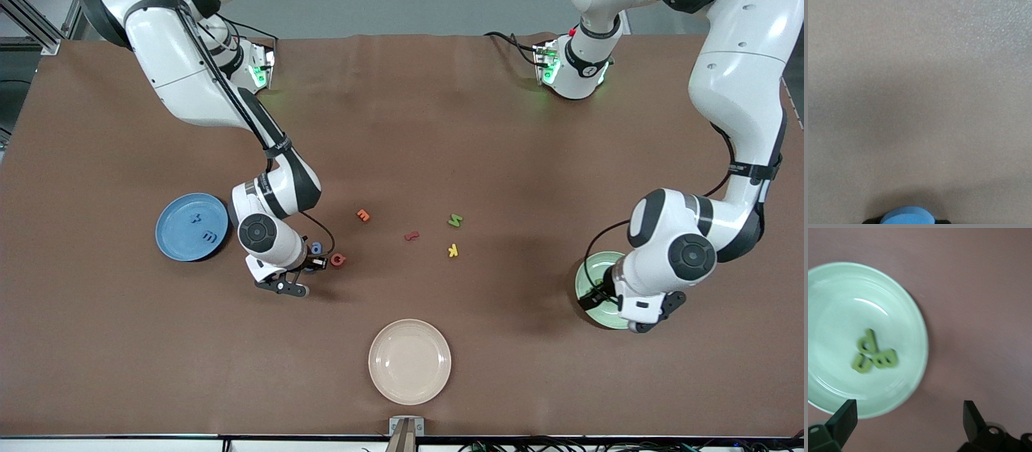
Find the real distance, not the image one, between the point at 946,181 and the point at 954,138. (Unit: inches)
That's roughly 0.9 in.
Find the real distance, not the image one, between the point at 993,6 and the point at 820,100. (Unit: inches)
That's roughly 3.6 in.
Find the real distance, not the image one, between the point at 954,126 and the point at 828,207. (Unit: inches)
That's roughly 3.0 in.
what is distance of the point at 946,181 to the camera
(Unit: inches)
Maybe 5.9 in.
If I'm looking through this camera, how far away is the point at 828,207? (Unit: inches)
Around 6.1 in.
